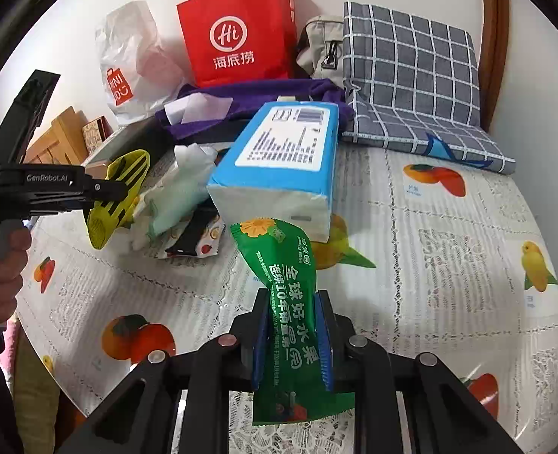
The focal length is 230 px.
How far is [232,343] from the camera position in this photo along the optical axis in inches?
2.83

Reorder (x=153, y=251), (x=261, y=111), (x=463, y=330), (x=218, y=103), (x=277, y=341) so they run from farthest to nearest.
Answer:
(x=218, y=103) > (x=261, y=111) > (x=153, y=251) > (x=463, y=330) > (x=277, y=341)

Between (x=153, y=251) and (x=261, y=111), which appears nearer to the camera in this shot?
(x=153, y=251)

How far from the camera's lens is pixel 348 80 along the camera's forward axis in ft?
1.029

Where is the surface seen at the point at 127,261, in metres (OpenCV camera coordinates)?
(-0.154, 0.032, 0.196)

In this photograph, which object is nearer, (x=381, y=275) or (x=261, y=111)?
(x=381, y=275)

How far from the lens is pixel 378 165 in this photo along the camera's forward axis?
24.1cm

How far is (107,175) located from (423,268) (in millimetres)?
295

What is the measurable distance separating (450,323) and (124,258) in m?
0.294

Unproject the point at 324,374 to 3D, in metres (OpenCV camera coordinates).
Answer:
(0.015, 0.050, 0.067)

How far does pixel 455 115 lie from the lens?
0.958 feet

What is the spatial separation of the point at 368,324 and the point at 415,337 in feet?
0.118

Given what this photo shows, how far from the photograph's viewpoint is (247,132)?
20.2cm

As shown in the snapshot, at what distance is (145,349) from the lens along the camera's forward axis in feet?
0.456

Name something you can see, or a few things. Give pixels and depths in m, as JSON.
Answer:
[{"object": "green snack bag", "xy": [288, 305], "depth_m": 0.104}]

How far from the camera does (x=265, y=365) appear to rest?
3.33 inches

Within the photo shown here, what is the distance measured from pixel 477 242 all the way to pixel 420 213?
2.68 inches

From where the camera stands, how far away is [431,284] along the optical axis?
0.145 metres
